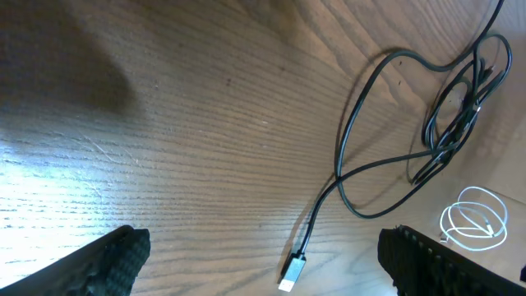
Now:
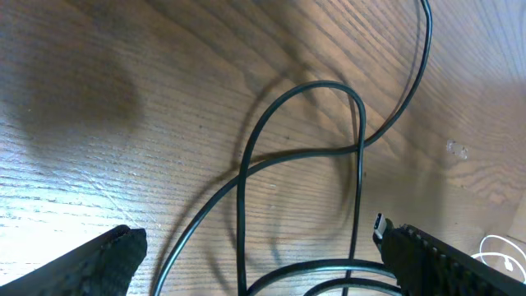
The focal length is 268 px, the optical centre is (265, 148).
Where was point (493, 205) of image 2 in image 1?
[477, 158]
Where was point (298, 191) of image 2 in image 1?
[292, 130]
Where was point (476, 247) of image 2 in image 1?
[456, 197]
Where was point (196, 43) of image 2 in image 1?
out of view
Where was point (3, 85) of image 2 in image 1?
out of view
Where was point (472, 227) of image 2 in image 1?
[455, 177]
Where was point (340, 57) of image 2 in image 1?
out of view
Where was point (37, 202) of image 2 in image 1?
out of view
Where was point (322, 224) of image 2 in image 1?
[315, 168]
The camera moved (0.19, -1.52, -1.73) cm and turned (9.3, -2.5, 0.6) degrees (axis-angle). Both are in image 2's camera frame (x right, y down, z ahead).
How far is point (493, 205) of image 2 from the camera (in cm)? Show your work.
In image 1: (477, 158)
Lens distortion: small
Corrected for the turn = (477, 158) rotated by (-9.3, 2.5, -0.6) degrees = (501, 201)
Parallax in x = 501 − 493 = 8 px, too small to triangulate
Depth by eye ≈ 54.7 cm
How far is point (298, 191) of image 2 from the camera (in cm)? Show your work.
In image 1: (292, 130)
Lens distortion: small
Corrected for the turn = (292, 130) rotated by (-9.3, 2.5, -0.6) degrees = (304, 173)
Parallax in y = 173 − 191 = -18 px
Pixels from centre = 173 − 148 = 25 px
Depth = (focal length × move down − pixels from centre × move ahead) / parallax = (268 × (-1.52) − 25 × (-1.73)) / (-18) = (-407.36 − (-43.25)) / (-18) = -364.11 / (-18) = 20.2 cm
